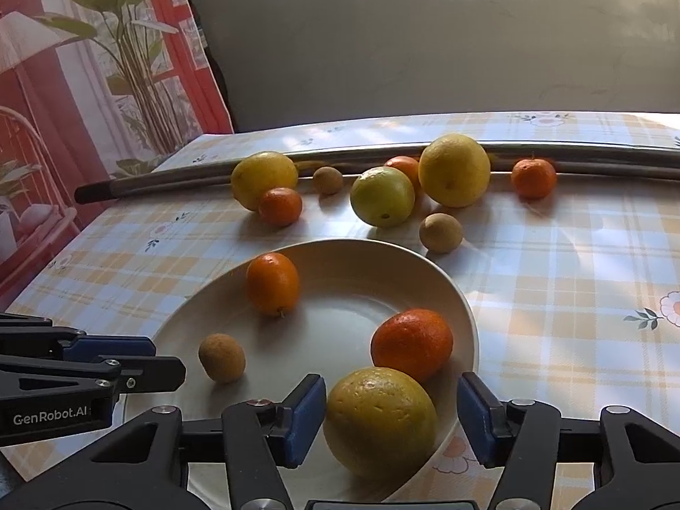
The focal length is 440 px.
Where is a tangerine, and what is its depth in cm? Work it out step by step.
Position in the image: (411, 344)
Edge pixels: (378, 328), (451, 356)
Size in the image = sqrt((451 - 378)^2 + (356 - 328)^2) = 78 px
Real size: about 3.6 cm
Depth = focal length * real size / size in the image = 440 * 3.6 / 78 = 20.3 cm
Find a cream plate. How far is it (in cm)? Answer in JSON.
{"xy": [352, 293], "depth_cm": 27.6}
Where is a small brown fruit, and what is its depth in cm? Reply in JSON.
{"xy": [221, 357], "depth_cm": 22.9}
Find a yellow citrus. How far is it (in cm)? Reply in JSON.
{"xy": [380, 421], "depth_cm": 13.4}
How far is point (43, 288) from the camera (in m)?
0.404
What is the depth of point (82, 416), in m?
0.128
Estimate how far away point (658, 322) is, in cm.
21.1
